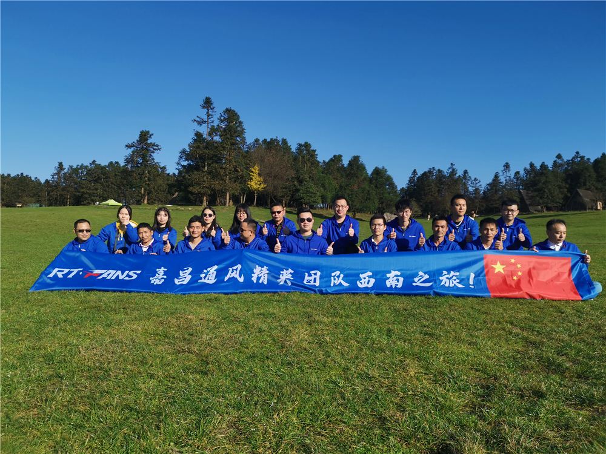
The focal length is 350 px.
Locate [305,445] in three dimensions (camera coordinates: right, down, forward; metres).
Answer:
(0.01, 1.49, 2.35)

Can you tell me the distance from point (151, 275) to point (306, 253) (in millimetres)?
2978

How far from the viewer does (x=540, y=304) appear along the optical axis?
18.5 feet

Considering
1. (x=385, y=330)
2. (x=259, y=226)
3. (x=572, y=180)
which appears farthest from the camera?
(x=572, y=180)

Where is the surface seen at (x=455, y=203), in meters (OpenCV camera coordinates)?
(3.23, -0.51, 7.32)

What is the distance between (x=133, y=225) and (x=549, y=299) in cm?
871

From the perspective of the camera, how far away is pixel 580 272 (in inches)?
246

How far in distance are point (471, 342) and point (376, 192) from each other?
5963 centimetres

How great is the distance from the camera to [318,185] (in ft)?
185

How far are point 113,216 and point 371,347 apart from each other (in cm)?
3150

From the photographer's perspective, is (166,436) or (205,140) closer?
(166,436)

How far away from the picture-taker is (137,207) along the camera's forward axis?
39031 mm

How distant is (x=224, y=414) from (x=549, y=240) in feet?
22.7

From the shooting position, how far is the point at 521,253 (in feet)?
20.4

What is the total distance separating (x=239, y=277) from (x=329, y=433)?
419 centimetres

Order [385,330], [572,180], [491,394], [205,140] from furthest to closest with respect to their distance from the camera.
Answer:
[572,180]
[205,140]
[385,330]
[491,394]

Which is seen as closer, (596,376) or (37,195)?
(596,376)

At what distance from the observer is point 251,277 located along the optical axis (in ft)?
21.0

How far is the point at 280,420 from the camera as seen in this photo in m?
2.59

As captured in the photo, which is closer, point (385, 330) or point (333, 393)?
point (333, 393)

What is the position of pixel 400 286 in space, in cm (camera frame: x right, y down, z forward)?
(175, 106, 618)

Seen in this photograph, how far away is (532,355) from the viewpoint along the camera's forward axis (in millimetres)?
3668

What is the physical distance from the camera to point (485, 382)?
123 inches
